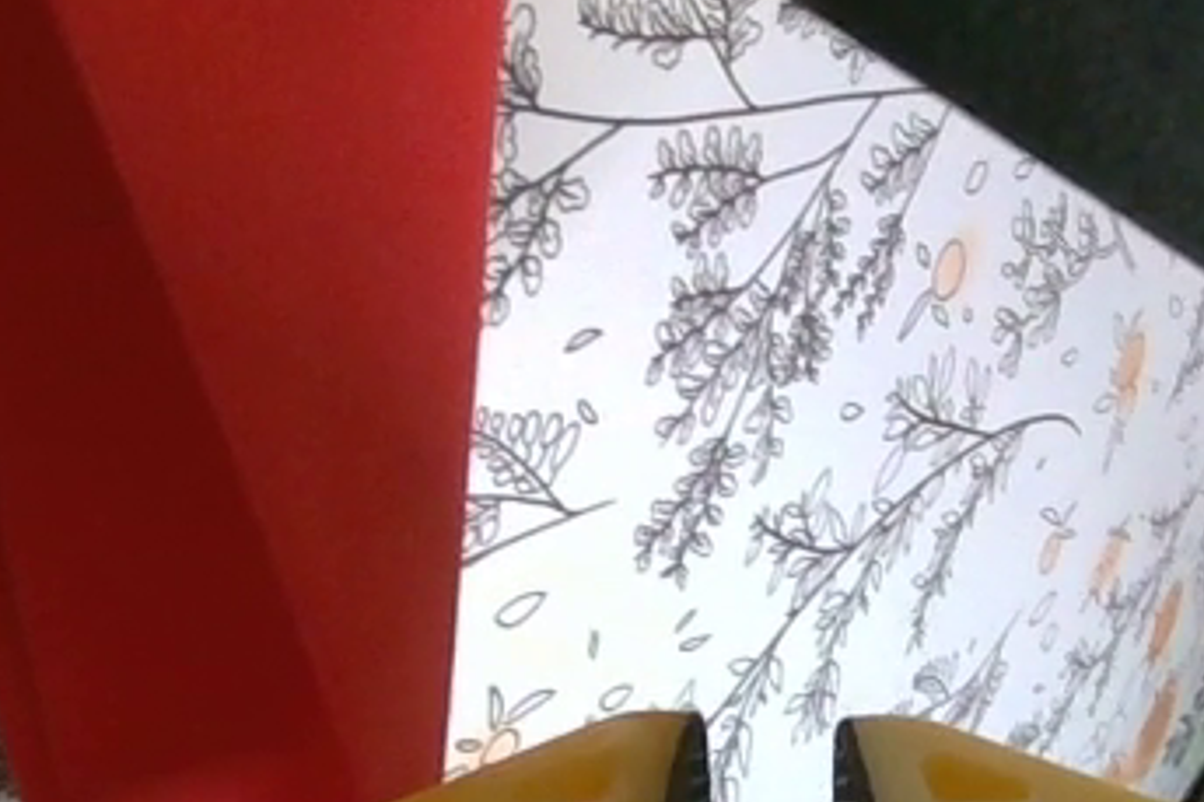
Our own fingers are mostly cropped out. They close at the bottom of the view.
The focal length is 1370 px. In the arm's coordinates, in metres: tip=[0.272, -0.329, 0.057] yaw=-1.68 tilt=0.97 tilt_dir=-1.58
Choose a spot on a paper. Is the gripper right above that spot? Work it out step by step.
Paper: pixel (173, 134)
Going straight down, the gripper lands at: (381, 591)
Gap right in the picture ≈ -0.012 m
Gap up in the picture ≈ 0.043 m
Picture right, in the arm's axes = (cos(yaw), sin(yaw)) = (cos(-1.68), sin(-1.68)) = (-0.109, -0.994)
Picture up, in the arm's axes = (-sin(yaw), cos(yaw)) = (0.994, -0.109)
Move = gap right * picture right + gap up * picture up = -0.012 * (-0.109, -0.994) + 0.043 * (0.994, -0.109) = (0.044, 0.007) m
Target = tip + move = (0.272, -0.329) + (0.044, 0.007) = (0.316, -0.322) m
Distance to move = sqrt(0.044^2 + 0.007^2) = 0.045 m
Lined up (within 0.02 m)? 0.045 >= 0.02, so no
